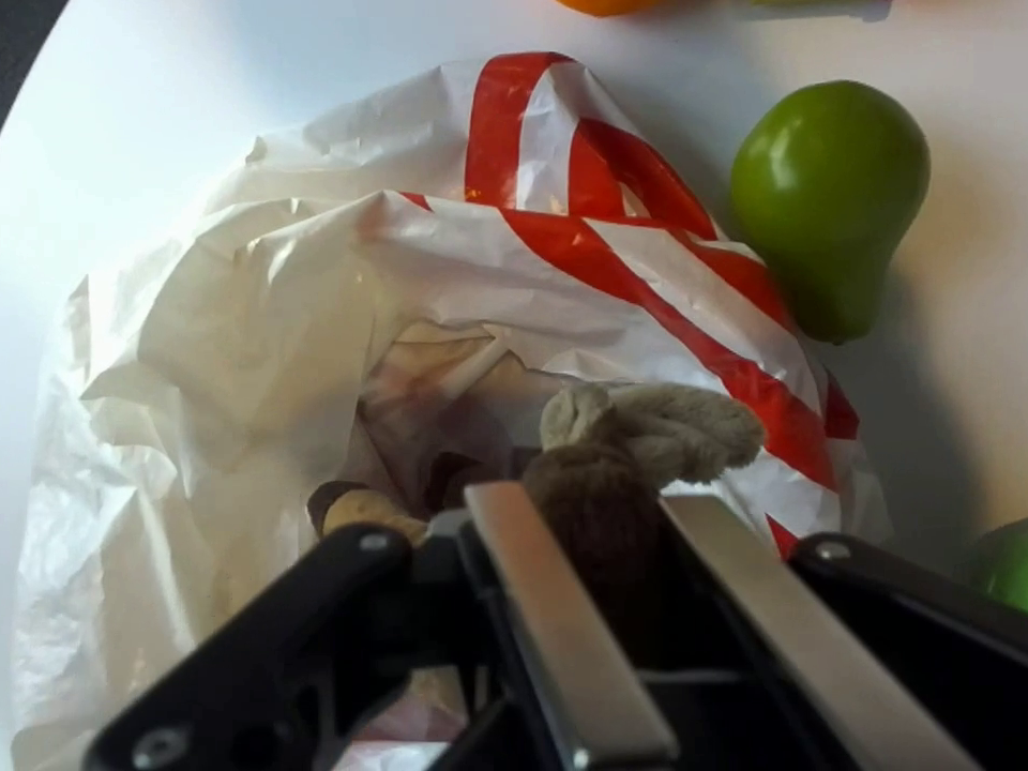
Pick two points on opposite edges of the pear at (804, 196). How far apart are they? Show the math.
Real size ≈ 6.6 cm
Opposite edges: (732, 167), (903, 237)
Size in the image = √((903 - 732)² + (237 - 167)²) = 185 px
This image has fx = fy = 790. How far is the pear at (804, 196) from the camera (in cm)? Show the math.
Depth = focal length × real size / size in the image = 790 × 6.6 / 185 = 28.2 cm
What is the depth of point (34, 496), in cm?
32.9
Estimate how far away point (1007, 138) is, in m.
0.310
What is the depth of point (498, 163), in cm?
32.2
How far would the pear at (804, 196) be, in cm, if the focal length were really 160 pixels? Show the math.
Depth = focal length × real size / size in the image = 160 × 6.6 / 185 = 5.7 cm
